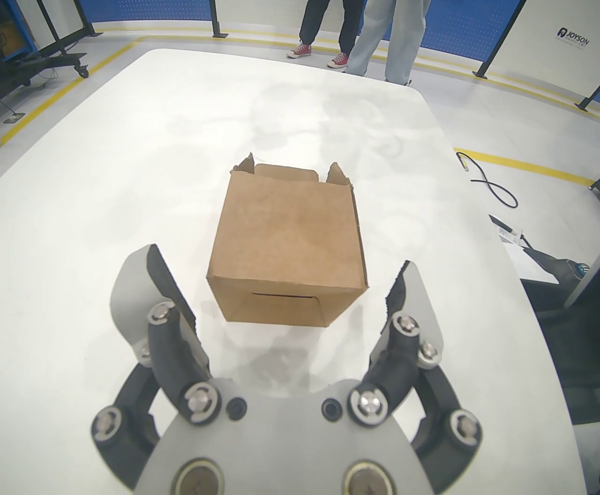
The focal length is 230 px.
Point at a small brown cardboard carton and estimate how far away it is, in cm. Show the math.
Pixel: (288, 260)
Endpoints: (216, 236), (361, 245)
Apparent size = √((361 - 216)² + (245 - 236)²) = 145 px
Physical size ≈ 8.1 cm
Depth = focal length × physical size / apparent size = 230 × 8.1 / 145 = 12.8 cm
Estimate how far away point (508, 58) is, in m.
2.179
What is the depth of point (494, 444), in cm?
14.4
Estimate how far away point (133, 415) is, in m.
0.067
